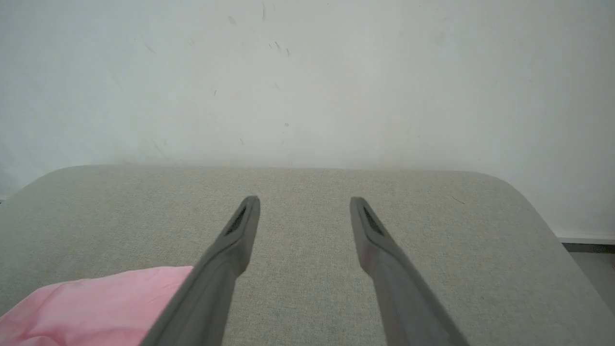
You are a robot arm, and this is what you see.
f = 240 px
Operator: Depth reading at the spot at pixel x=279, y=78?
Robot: 0.483 meters.
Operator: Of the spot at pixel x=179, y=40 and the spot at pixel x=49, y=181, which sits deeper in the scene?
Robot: The spot at pixel x=49, y=181.
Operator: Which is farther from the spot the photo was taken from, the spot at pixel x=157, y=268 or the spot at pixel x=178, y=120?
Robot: The spot at pixel x=178, y=120.
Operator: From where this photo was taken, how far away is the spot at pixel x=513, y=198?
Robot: 0.396 meters.
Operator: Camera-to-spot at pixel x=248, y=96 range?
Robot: 0.521 meters.
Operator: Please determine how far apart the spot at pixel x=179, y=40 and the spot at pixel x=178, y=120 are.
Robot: 0.196 meters.
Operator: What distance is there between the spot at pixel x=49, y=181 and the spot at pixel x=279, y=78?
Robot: 0.600 meters.
